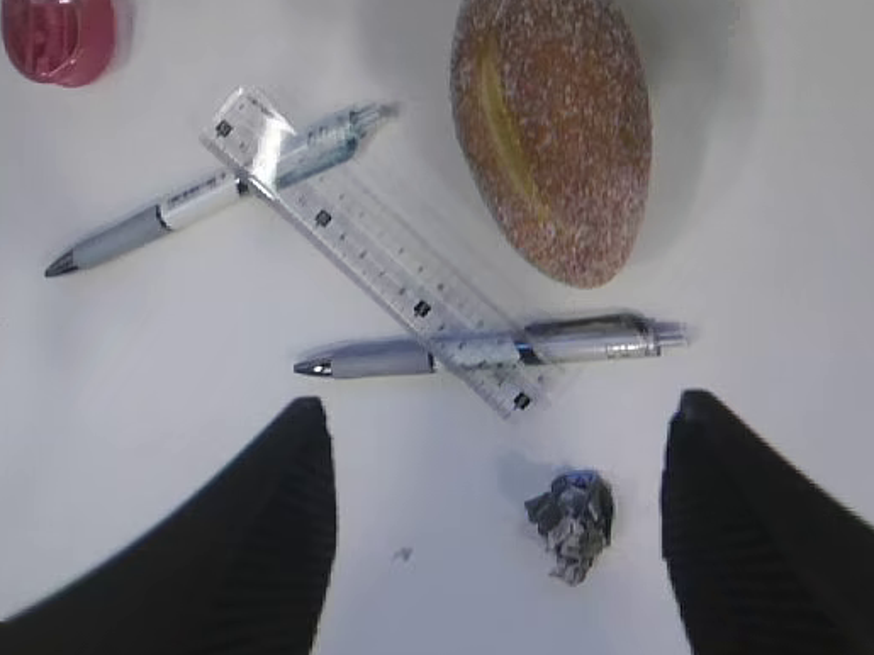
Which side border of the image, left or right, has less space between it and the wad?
right
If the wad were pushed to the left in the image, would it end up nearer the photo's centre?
yes
